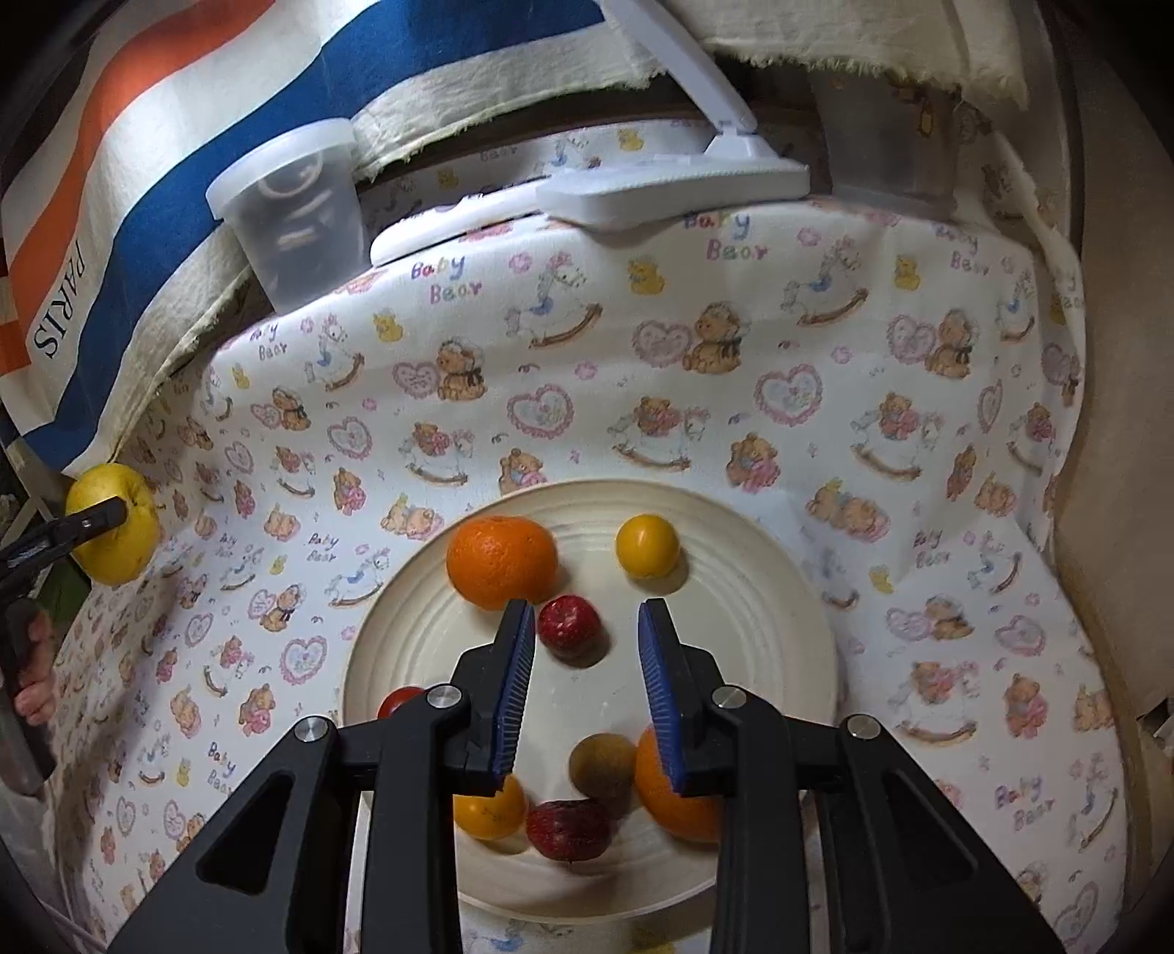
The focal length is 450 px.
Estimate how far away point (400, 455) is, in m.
0.267
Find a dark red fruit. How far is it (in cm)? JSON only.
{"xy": [564, 829], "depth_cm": 10.9}
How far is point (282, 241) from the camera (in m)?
0.187
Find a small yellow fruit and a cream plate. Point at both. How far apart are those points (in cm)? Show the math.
Small yellow fruit: pixel (646, 541), depth ≈ 19.0 cm
Cream plate: pixel (739, 601), depth ≈ 17.7 cm
Gap in the image plane ≈ 4.6 cm
Depth gap = 19.0 − 17.7 = 1.3 cm
Distance = √(gap in the image plane² + depth gap²) = √(4.6² + 1.3²) = 4.8 cm
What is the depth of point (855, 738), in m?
0.065
